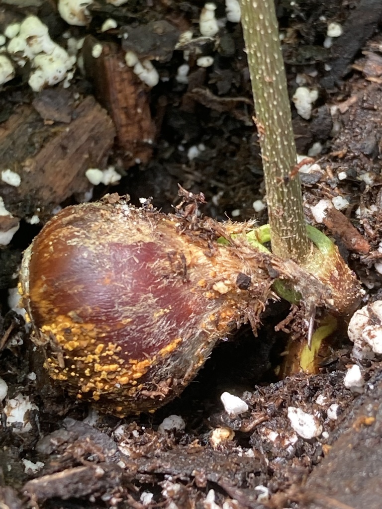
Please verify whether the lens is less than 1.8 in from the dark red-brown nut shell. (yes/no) no
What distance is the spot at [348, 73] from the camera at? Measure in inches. roughly 4.0 in
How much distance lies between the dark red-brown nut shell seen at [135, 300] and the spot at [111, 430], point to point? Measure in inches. roughly 0.7 in
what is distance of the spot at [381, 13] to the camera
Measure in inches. roughly 3.8 in
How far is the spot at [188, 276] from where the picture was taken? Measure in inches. roughly 3.4 in
